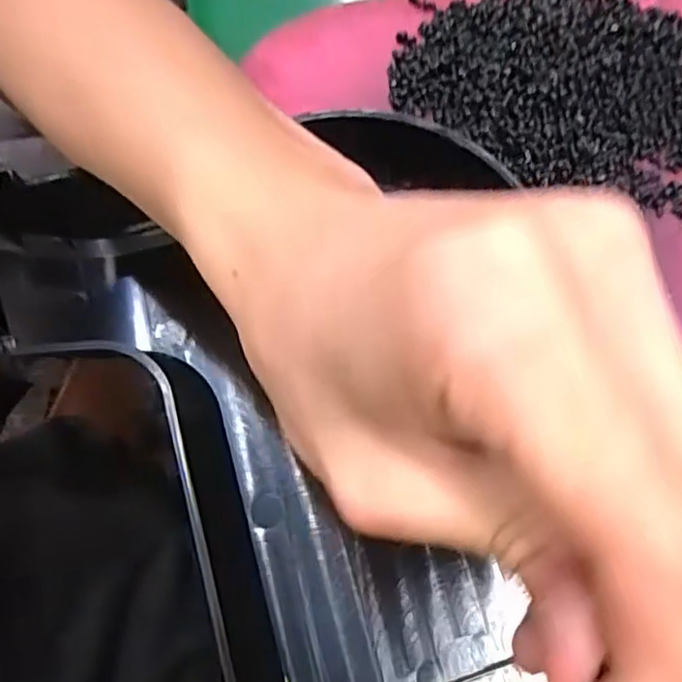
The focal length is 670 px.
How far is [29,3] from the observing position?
0.776 feet

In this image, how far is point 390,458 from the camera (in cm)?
11.4

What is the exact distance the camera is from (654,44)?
28.6 cm

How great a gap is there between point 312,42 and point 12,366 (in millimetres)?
848

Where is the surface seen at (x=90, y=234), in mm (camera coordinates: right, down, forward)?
(-92, -38, 270)

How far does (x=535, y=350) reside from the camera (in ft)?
0.28

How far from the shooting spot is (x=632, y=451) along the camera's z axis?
0.265 feet

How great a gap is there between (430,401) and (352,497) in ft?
0.10

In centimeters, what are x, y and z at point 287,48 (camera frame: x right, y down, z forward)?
(-2.1, -12.8, 31.5)

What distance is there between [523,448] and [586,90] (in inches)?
9.47

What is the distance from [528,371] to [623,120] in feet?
0.79

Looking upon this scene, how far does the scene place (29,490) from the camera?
425 millimetres

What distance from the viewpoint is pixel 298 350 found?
12.2cm

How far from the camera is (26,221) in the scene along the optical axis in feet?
0.85

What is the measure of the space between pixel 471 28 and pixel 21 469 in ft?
1.17

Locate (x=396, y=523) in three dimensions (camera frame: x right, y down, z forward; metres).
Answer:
(0.011, 0.034, 0.118)

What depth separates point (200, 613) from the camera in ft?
1.31
